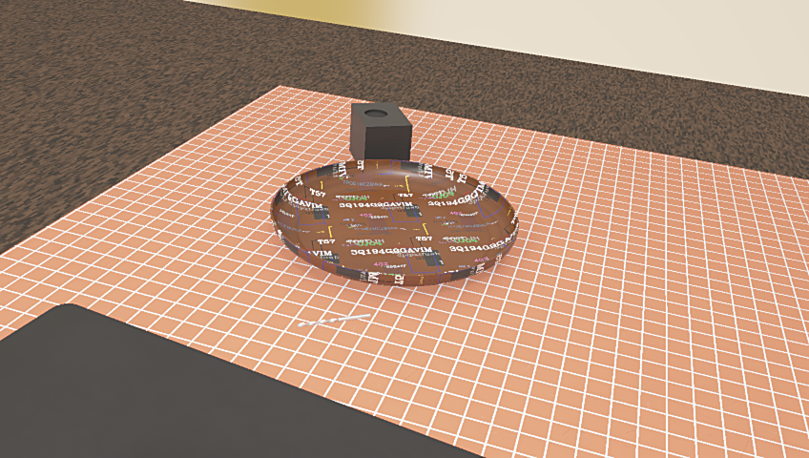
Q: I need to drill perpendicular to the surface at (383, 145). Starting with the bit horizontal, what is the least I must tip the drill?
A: approximately 0°
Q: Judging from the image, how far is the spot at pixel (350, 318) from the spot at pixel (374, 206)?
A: approximately 18 cm
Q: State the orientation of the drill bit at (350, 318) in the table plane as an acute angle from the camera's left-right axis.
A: approximately 19°
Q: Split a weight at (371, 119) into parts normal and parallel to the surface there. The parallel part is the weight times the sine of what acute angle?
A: approximately 5°
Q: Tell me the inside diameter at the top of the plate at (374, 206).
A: approximately 21 cm
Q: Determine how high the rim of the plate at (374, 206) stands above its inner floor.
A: approximately 2 cm
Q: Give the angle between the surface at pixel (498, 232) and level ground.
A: approximately 26°
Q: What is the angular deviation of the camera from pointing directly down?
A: approximately 61°
